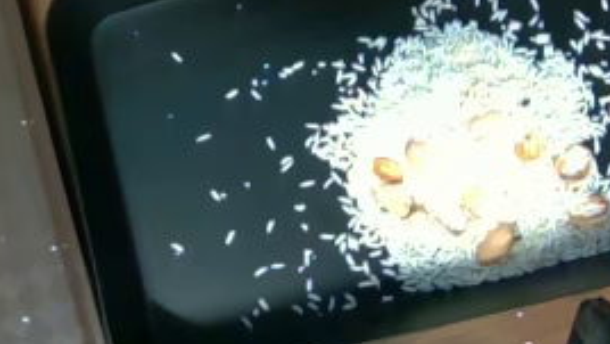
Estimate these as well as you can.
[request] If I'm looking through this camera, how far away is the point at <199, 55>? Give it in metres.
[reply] 0.35 metres
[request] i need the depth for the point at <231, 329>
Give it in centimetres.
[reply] 34 centimetres
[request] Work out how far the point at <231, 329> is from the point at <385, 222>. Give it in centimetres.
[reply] 9 centimetres
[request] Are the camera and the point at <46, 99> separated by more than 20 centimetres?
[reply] yes
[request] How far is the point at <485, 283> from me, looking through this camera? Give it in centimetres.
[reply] 34 centimetres
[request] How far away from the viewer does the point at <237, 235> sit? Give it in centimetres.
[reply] 35 centimetres
